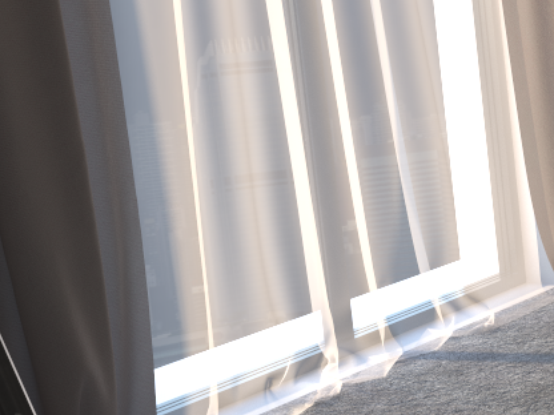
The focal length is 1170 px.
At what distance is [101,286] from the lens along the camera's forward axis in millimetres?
2457

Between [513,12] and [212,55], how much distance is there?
120cm

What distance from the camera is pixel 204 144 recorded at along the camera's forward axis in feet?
9.60

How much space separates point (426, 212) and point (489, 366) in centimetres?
52

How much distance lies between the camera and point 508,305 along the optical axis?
12.2 feet

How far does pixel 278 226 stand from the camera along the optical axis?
3.04 meters

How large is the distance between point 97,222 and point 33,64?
1.17 ft

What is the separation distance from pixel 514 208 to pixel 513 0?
26.3 inches

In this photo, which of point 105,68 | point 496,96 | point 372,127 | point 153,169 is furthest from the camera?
point 496,96

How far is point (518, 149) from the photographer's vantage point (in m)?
3.72

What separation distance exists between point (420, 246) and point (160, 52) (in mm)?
985

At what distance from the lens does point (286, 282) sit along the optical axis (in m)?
3.07

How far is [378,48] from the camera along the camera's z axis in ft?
10.5

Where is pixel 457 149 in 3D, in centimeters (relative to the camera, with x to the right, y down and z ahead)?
(54, -17, 352)

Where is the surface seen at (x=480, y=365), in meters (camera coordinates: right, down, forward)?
(0.55, 0.43, 3.20)

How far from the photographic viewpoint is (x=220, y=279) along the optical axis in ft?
9.75

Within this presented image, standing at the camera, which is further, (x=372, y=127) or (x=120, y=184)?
(x=372, y=127)

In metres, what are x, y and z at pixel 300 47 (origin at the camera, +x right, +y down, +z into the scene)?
(0.06, -0.42, 3.08)

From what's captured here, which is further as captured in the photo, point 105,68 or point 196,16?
point 196,16

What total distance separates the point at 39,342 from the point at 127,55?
0.70m

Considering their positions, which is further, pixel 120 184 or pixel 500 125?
pixel 500 125

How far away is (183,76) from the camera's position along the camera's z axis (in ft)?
9.12

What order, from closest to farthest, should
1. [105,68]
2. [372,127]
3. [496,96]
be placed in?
[105,68] → [372,127] → [496,96]
